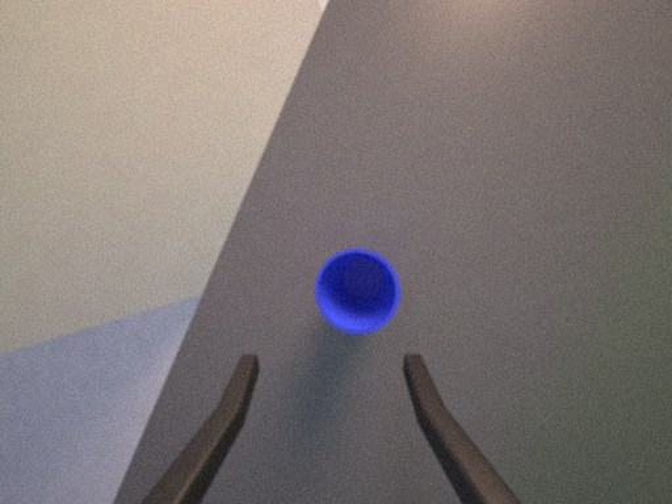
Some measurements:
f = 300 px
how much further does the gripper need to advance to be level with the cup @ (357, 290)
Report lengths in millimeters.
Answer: About 160mm, forward only.
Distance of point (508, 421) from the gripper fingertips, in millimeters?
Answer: 258mm from the fingertips.
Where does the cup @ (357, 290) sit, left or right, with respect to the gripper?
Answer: Right, that's it.
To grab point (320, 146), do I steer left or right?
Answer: That's left.
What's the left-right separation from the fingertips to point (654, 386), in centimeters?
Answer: Should be 29cm right.
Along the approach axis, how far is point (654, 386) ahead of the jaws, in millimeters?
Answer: Roughly 93mm.
